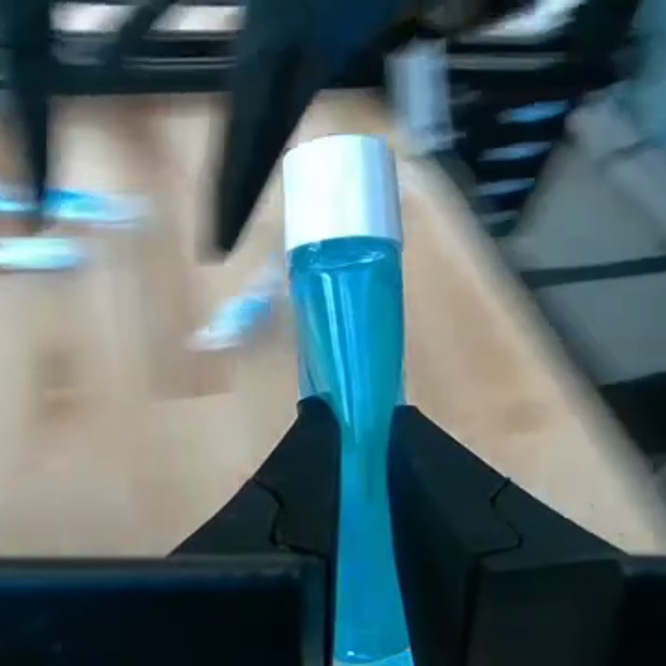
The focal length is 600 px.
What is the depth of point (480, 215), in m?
0.409
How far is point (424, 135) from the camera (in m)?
0.466
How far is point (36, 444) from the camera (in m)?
0.260
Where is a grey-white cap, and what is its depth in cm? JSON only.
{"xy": [341, 191], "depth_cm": 10.9}
